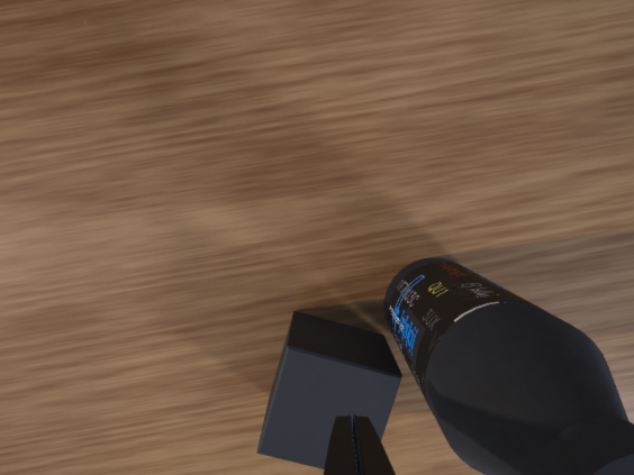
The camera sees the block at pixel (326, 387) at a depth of 184 mm.
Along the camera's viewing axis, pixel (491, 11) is 215 mm out.
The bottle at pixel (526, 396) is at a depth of 106 mm.
